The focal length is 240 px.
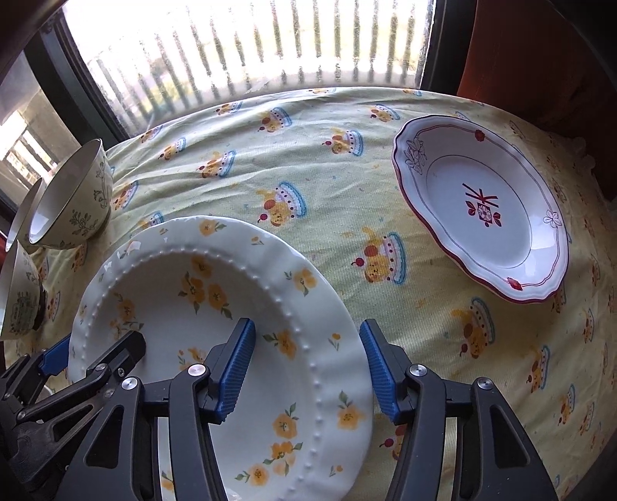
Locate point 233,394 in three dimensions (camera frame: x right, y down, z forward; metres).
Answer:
(-0.027, 0.049, 0.076)

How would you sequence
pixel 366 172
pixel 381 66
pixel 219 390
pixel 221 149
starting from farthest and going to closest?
pixel 381 66 > pixel 221 149 > pixel 366 172 > pixel 219 390

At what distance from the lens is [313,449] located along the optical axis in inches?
3.11

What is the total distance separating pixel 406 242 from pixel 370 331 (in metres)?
0.079

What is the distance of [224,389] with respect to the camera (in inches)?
2.70

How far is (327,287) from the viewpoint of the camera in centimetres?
10.7

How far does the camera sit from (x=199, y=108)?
5.076 feet

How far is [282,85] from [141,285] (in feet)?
6.529

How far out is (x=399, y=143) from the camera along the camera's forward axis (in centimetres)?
14.6

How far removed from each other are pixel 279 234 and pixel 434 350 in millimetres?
126

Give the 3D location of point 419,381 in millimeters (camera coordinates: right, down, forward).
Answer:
(39, 40, 68)

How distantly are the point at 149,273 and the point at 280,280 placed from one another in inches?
3.51

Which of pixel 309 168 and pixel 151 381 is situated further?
pixel 309 168

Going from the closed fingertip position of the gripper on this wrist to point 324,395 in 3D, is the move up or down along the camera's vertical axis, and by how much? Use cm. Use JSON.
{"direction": "down", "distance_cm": 1.8}

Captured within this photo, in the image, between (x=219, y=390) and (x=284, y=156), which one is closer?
(x=219, y=390)

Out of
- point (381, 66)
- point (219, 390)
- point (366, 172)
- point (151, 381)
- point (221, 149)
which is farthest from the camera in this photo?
point (381, 66)

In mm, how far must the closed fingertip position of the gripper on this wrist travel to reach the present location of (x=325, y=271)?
39

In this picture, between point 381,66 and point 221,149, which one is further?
point 381,66

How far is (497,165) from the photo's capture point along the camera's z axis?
6.29 inches

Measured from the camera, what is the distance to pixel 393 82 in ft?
4.760

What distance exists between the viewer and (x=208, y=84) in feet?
4.539

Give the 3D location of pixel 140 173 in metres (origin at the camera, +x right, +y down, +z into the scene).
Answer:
(-0.190, -0.104, 0.208)

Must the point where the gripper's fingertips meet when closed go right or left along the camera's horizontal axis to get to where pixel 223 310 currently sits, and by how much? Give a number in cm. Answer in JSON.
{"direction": "left", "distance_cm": 4.9}

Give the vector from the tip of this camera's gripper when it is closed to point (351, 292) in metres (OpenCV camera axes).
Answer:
(0.026, -0.019, 0.013)

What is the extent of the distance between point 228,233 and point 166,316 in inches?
2.78

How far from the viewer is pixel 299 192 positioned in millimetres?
174

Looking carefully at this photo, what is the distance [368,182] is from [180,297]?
0.158 m
